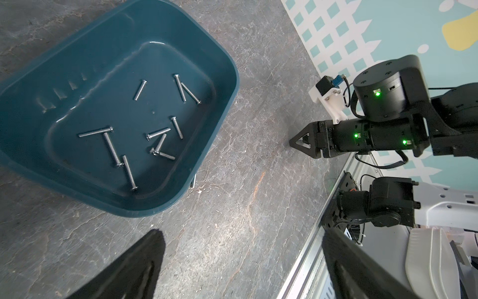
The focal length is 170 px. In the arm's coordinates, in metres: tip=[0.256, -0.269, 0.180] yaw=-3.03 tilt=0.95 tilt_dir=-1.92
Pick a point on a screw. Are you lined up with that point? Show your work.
Screw: pixel (125, 159)
Spot straight below the gripper: (176, 222)
Offset right in the picture ~ -0.073 m
Offset up in the picture ~ 0.071 m
Picture right, in the arm's axes = (cos(yaw), sin(yaw)) = (cos(-3.03), sin(-3.03)) = (-0.994, -0.111)
Picture up, in the arm's axes = (-sin(yaw), cos(yaw)) = (0.111, -0.994)
Move = offset right * picture right + offset up * picture up = -0.073 * (-0.994, -0.111) + 0.071 * (0.111, -0.994) = (0.080, -0.062) m
Goal = tip + move = (0.256, -0.269) + (0.080, -0.062) = (0.336, -0.331) m
Length of the move = sqrt(0.080**2 + (-0.062)**2) = 0.101 m
Lined up (within 0.02 m)? 0.101 >= 0.02, so no
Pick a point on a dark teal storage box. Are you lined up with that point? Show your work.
Dark teal storage box: pixel (70, 95)
Spot straight below the gripper: (176, 222)
Offset right in the picture ~ -0.135 m
Offset up in the picture ~ 0.129 m
Picture right, in the arm's axes = (cos(yaw), sin(yaw)) = (cos(-3.03), sin(-3.03)) = (-0.994, -0.111)
Picture up, in the arm's axes = (-sin(yaw), cos(yaw)) = (0.111, -0.994)
Move = offset right * picture right + offset up * picture up = -0.135 * (-0.994, -0.111) + 0.129 * (0.111, -0.994) = (0.149, -0.113) m
Goal = tip + move = (0.256, -0.269) + (0.149, -0.113) = (0.405, -0.382) m
Length of the move = sqrt(0.149**2 + (-0.113)**2) = 0.187 m
Lined up (within 0.02 m)? 0.187 >= 0.02, so no
